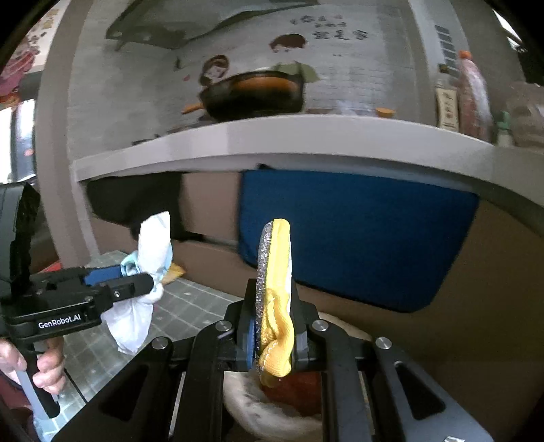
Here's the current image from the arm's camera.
how far is it the lined trash bin at (245, 401) to the grey shelf at (272, 139)
In inches, please.
Answer: 13.7in
between the lined trash bin at (245, 401) and the surface at (253, 374) which is further from camera
Answer: The surface at (253, 374)
What's the depth to the blue cloth at (357, 238) (inches)?
Answer: 11.2in
Let me know the depth of the grey shelf at (272, 139). In inches, please.
Answer: 10.4in
Figure out whether the surface at (110, 264) or the surface at (132, 116) is nearer the camera.
Answer: The surface at (110, 264)
How far is the surface at (424, 230) from where the picture was taken (inches)?
Answer: 9.3in
